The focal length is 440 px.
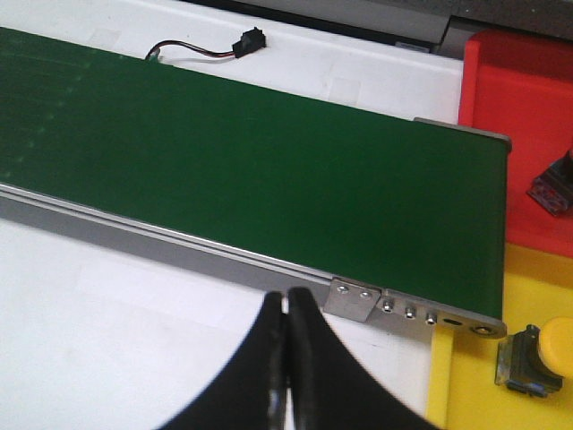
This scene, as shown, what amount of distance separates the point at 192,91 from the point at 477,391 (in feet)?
1.052

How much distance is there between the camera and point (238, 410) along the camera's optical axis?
0.065m

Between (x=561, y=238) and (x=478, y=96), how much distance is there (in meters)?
0.172

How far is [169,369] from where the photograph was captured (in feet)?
1.070

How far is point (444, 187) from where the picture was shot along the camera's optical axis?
0.332 metres

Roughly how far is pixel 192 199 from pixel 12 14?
1.285 feet

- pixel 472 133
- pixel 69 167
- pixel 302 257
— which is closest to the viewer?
pixel 302 257

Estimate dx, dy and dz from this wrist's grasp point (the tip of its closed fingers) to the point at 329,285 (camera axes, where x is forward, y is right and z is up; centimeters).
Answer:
(18.5, 2.8, -2.3)

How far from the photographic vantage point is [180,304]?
0.352 meters

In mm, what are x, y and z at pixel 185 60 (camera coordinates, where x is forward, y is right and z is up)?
(489, -108, 159)

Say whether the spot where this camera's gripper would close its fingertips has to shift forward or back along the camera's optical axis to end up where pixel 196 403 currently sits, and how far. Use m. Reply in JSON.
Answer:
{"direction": "back", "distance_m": 0.049}

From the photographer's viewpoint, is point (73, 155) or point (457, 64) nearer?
point (73, 155)

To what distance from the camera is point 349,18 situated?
1.671 ft

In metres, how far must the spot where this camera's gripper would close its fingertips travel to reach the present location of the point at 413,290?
0.193

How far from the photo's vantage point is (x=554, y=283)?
1.192 feet

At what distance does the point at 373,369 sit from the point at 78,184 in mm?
257

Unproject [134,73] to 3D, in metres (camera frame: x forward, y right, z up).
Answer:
(0.381, -0.128, 0.112)

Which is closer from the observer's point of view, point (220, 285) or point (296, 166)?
point (296, 166)

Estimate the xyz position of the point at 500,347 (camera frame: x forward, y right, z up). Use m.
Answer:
(0.334, 0.163, -0.107)

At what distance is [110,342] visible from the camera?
33.5 centimetres

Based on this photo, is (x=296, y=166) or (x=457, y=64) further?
(x=457, y=64)

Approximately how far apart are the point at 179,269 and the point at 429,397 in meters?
0.211

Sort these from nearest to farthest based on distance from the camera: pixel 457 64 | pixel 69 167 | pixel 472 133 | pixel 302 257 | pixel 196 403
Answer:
1. pixel 196 403
2. pixel 302 257
3. pixel 69 167
4. pixel 472 133
5. pixel 457 64

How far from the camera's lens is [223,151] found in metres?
0.343

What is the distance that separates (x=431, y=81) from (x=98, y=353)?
414 millimetres

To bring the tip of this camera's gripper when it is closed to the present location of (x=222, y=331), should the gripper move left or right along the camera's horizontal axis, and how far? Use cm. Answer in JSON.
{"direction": "left", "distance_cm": 5.0}

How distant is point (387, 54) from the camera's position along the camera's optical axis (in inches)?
19.76
